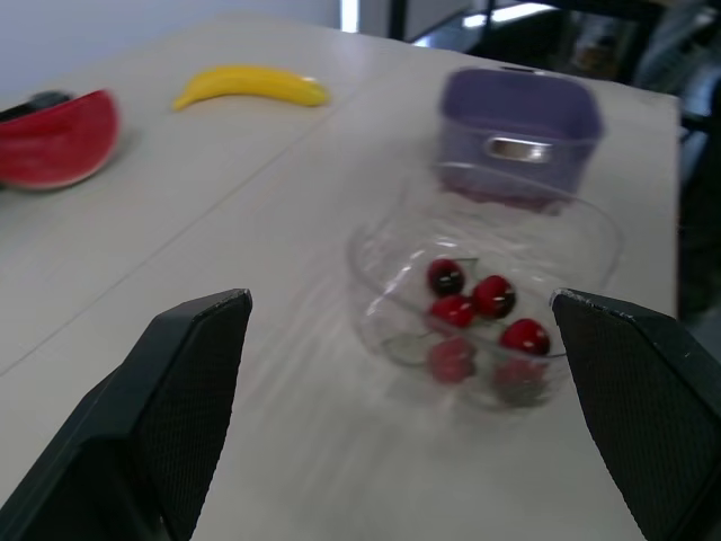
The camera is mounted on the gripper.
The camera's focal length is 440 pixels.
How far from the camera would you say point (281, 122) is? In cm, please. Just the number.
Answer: 51.8
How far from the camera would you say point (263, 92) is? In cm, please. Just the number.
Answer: 56.0
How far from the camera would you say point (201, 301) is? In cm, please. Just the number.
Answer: 8.6
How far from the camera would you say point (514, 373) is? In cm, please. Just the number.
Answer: 26.2
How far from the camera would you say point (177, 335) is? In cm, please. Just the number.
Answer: 7.0
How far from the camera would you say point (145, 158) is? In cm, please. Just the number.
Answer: 45.7
